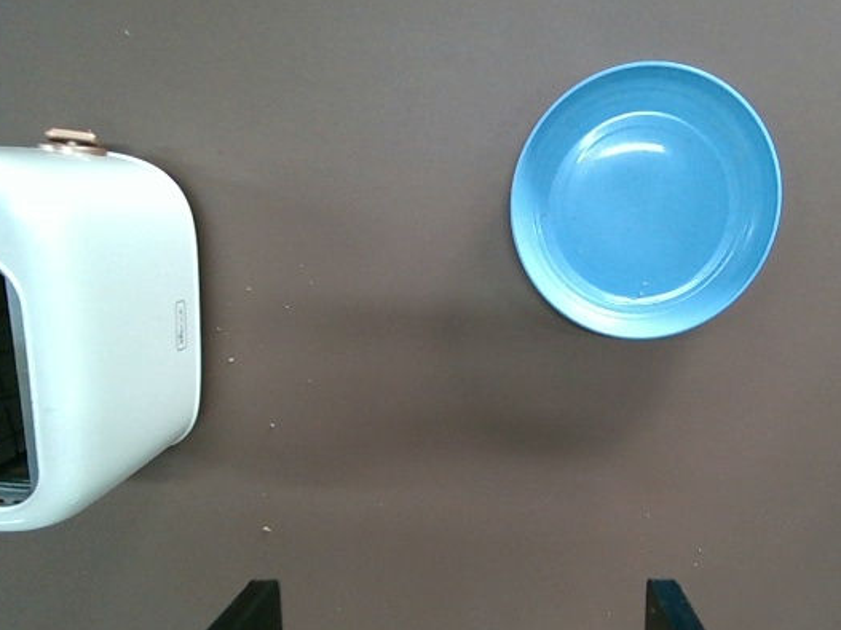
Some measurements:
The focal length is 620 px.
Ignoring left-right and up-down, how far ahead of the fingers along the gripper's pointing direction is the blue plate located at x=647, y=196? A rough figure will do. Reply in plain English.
Ignoring sideways offset, the blue plate located at x=647, y=196 is ahead of the fingertips along the approach axis by 13 in.
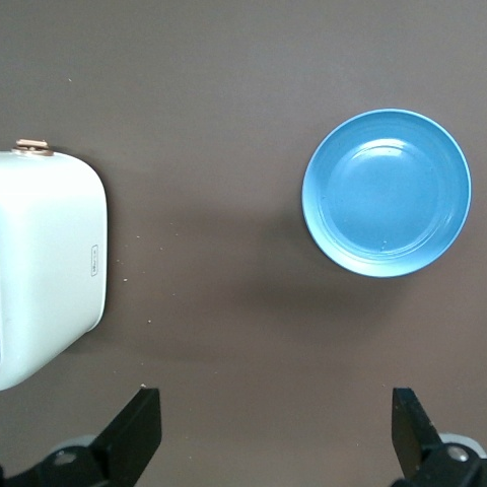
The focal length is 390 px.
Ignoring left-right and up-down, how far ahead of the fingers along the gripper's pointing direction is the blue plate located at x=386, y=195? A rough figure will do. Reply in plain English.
Ignoring sideways offset, the blue plate located at x=386, y=195 is ahead of the fingertips along the approach axis by 13 in.
